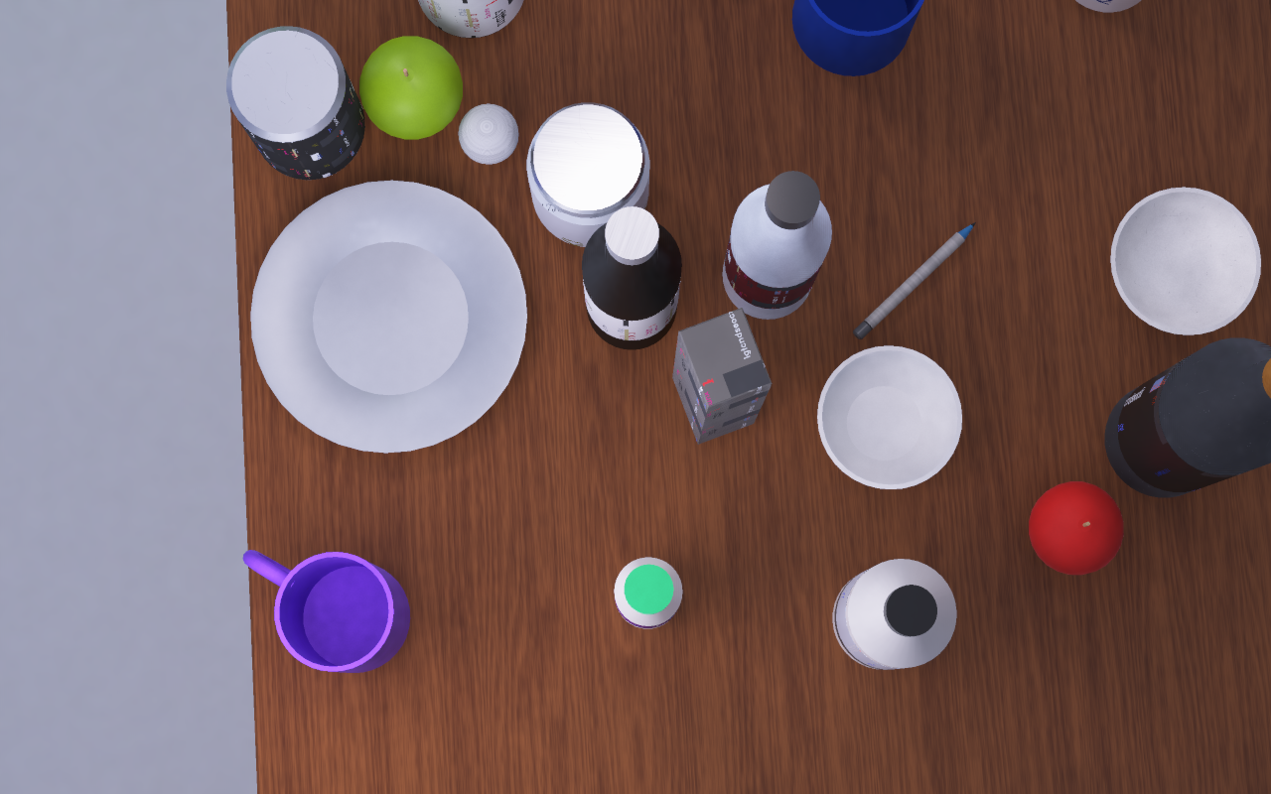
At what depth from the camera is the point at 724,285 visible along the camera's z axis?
1461mm

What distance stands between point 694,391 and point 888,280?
21.3cm

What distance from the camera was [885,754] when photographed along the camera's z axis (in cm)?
142.3

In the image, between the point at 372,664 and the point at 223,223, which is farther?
the point at 223,223

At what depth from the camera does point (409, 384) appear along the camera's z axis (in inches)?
57.11

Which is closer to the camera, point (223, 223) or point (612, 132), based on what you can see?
point (612, 132)

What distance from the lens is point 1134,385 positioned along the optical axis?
4.776 ft

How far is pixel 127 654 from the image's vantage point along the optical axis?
7.621 feet

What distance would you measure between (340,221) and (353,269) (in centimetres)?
3.3

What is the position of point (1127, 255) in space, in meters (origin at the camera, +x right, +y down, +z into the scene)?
(0.323, -0.093, 1.457)

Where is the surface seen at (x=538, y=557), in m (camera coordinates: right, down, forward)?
(-0.063, 0.104, 1.440)

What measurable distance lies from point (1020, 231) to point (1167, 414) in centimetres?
22.8

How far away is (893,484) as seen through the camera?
1.411m

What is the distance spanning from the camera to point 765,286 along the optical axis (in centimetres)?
134.9

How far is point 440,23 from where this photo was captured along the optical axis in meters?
1.466

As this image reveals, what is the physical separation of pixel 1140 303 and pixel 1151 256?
3.5 cm

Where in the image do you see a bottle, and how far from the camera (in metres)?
(647, 593), 1.338 metres

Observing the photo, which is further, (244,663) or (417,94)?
(244,663)
